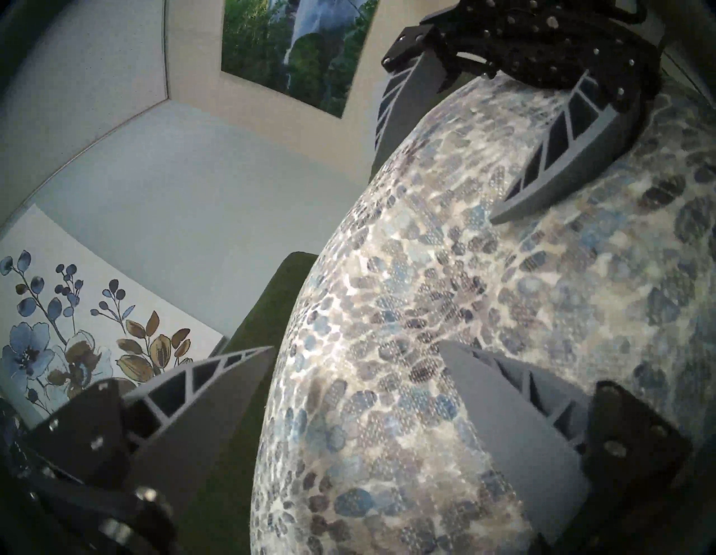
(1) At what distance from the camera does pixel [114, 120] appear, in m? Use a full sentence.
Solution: Pixel [114, 120] sits 1.304 m from the camera.
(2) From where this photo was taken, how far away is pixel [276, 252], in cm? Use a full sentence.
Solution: Pixel [276, 252] lies at roughly 125.5 cm from the camera.
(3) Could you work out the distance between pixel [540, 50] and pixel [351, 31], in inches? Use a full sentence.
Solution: Going straight from pixel [540, 50] to pixel [351, 31] covers 56.4 in.
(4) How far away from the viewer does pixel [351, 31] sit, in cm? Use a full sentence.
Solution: The range from the camera to pixel [351, 31] is 109.4 cm.
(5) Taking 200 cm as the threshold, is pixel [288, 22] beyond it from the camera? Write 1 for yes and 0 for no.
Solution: 0
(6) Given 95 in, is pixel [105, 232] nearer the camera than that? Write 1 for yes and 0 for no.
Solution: 1
